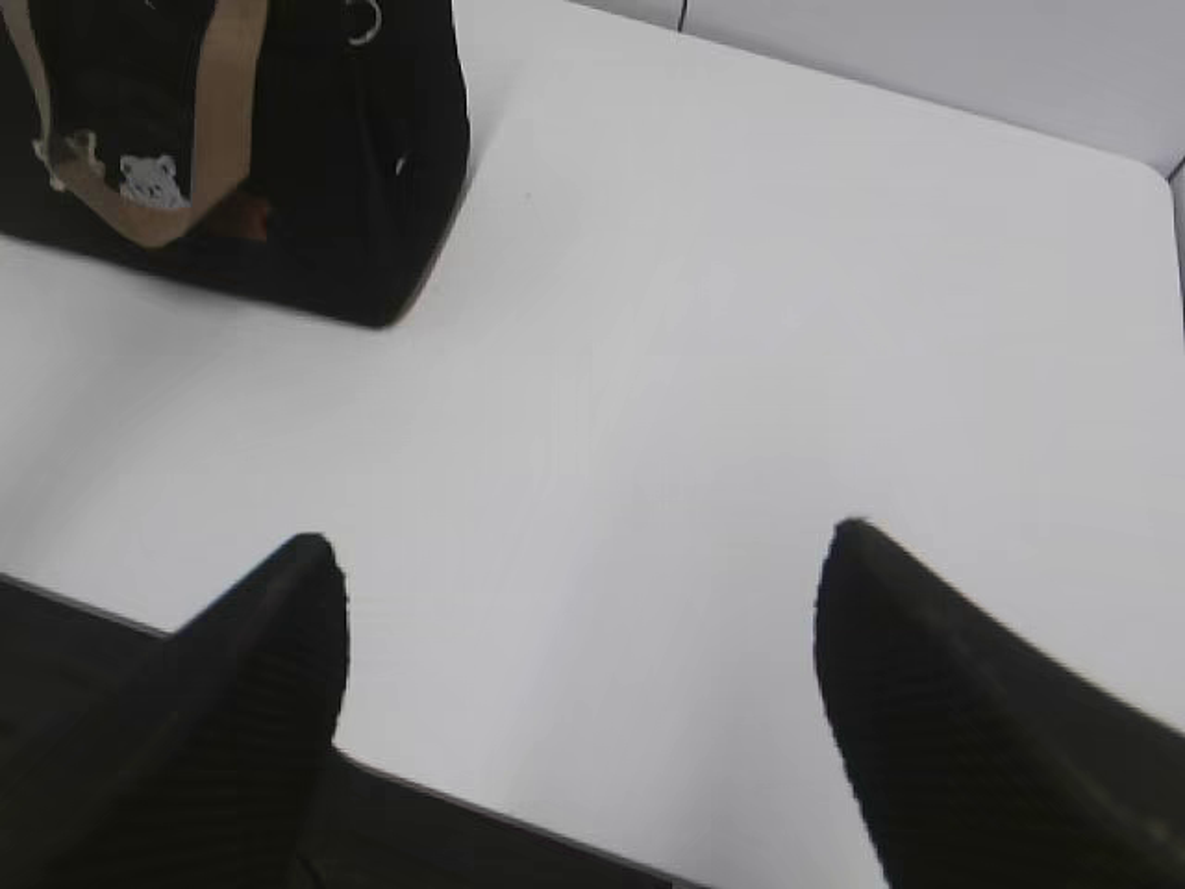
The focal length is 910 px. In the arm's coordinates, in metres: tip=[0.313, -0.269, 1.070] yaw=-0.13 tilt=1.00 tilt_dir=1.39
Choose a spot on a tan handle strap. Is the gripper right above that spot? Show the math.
Tan handle strap: pixel (224, 106)
Going straight down, the gripper lands at: (518, 867)
Offset right in the picture ≈ -0.148 m
Offset up in the picture ≈ 0.305 m
Picture right, in the arm's axes = (cos(yaw), sin(yaw)) = (cos(-0.13), sin(-0.13)) = (0.992, -0.130)
Picture up, in the arm's axes = (-sin(yaw), cos(yaw)) = (0.130, 0.992)
Move = offset right · picture right + offset up · picture up = -0.148 · (0.992, -0.130) + 0.305 · (0.130, 0.992) = (-0.107, 0.322) m
Goal = tip + move = (0.313, -0.269) + (-0.107, 0.322) = (0.206, 0.053) m
Length of the move = √((-0.107)² + 0.322²) = 0.339 m
Lined up (within 0.02 m)? 0.339 ≥ 0.02, so no
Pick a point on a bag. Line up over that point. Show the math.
Bag: pixel (261, 149)
Going straight down, the gripper lands at: (518, 867)
Offset right in the picture ≈ -0.137 m
Offset up in the picture ≈ 0.307 m
Picture right, in the arm's axes = (cos(yaw), sin(yaw)) = (cos(-0.13), sin(-0.13)) = (0.992, -0.130)
Picture up, in the arm's axes = (-sin(yaw), cos(yaw)) = (0.130, 0.992)
Move = offset right · picture right + offset up · picture up = -0.137 · (0.992, -0.130) + 0.307 · (0.130, 0.992) = (-0.096, 0.322) m
Goal = tip + move = (0.313, -0.269) + (-0.096, 0.322) = (0.217, 0.053) m
Length of the move = √((-0.096)² + 0.322²) = 0.336 m
Lined up already (within 0.02 m)? 0.336 ≥ 0.02, so no
